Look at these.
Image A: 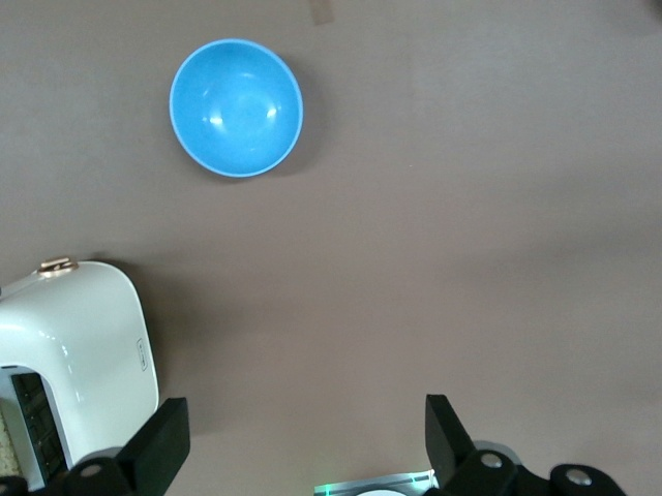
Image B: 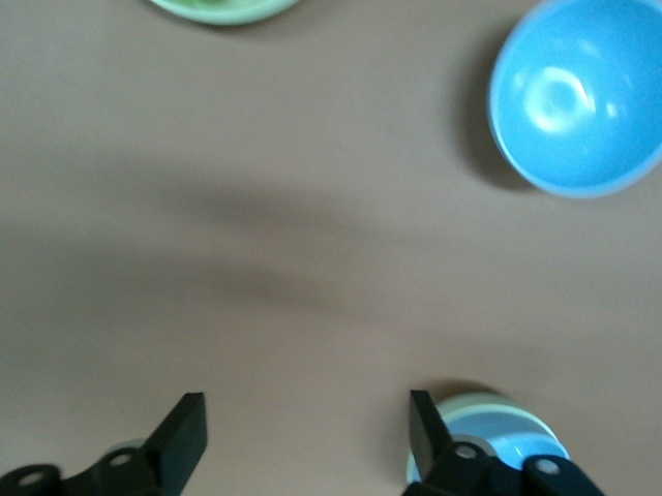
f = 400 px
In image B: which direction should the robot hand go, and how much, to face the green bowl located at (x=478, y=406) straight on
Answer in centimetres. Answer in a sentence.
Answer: Aiming the tool tip at the green bowl located at (x=478, y=406) without moving forward requires 13.3 cm to the right and 8.5 cm down.
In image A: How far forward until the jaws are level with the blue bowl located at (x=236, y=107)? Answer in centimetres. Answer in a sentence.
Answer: The axial distance from the jaws to the blue bowl located at (x=236, y=107) is 29.9 cm.
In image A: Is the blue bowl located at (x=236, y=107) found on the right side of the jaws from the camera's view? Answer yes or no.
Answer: No.
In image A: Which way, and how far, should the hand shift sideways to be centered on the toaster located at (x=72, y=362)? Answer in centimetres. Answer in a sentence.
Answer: The TCP must translate sideways to align with the toaster located at (x=72, y=362), by 22.0 cm to the left.
